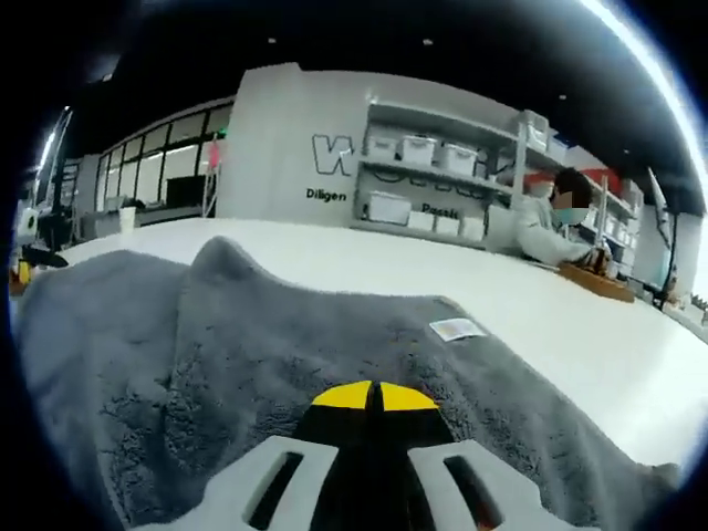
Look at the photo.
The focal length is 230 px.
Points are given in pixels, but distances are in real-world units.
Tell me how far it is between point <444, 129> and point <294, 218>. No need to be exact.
192 centimetres
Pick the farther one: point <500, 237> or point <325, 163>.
point <325, 163>
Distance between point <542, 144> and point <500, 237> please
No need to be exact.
172 centimetres
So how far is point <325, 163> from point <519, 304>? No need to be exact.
254 centimetres
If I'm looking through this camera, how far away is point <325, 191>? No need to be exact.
247 centimetres
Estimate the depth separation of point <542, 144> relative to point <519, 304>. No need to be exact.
134 centimetres
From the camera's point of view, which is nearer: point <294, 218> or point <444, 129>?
point <444, 129>
